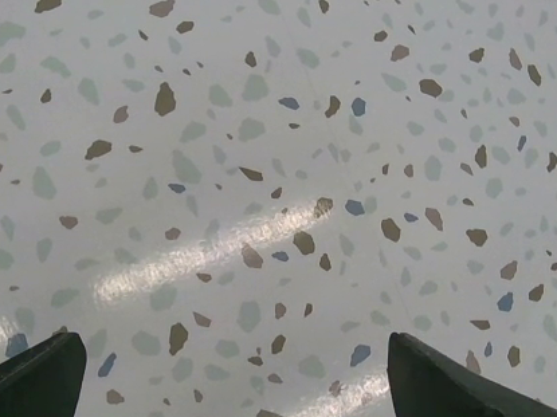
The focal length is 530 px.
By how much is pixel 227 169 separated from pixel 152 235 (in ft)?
0.231

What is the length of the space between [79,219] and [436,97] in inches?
11.67

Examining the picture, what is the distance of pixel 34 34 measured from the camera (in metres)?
0.351

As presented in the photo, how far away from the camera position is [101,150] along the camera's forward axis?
0.345m

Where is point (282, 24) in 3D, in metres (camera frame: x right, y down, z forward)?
(0.003, -0.140, 0.413)

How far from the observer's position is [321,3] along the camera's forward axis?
430 millimetres

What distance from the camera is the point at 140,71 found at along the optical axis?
0.367 metres

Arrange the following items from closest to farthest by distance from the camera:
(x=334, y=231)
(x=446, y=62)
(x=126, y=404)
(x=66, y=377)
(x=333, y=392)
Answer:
(x=66, y=377)
(x=126, y=404)
(x=333, y=392)
(x=334, y=231)
(x=446, y=62)

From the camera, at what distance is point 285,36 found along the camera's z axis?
0.411m

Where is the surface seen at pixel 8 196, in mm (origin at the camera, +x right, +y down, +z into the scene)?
(-167, -7, 319)

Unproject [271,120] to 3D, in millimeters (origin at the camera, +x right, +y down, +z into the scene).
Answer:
(-5, -64, 389)

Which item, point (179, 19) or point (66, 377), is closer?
point (66, 377)

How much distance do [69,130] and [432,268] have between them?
27.8 cm

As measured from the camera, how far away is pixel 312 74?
410 mm

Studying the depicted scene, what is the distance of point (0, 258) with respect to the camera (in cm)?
30.8

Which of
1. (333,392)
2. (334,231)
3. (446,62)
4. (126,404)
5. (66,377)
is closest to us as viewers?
(66,377)

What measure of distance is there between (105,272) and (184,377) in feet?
0.273

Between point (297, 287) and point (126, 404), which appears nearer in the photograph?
point (126, 404)

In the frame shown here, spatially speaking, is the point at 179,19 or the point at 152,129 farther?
the point at 179,19

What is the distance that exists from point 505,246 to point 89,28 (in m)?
0.354

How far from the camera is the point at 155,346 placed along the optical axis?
1.058 ft

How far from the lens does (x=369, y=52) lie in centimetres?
43.2

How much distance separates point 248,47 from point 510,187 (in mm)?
242
